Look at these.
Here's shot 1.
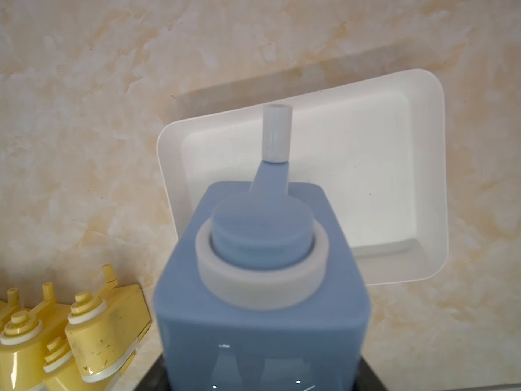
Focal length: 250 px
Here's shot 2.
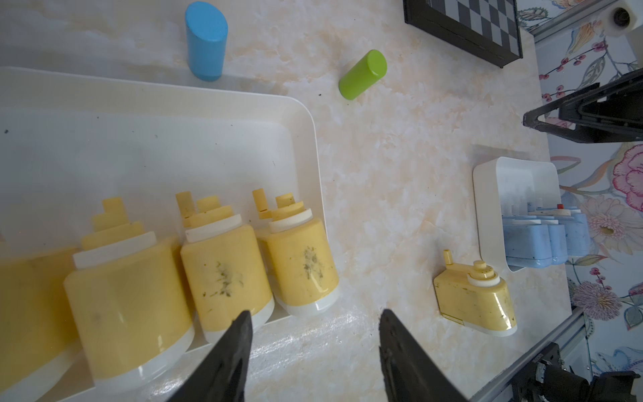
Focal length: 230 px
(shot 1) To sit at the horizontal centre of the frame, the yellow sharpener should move right.
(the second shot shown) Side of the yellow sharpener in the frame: right.
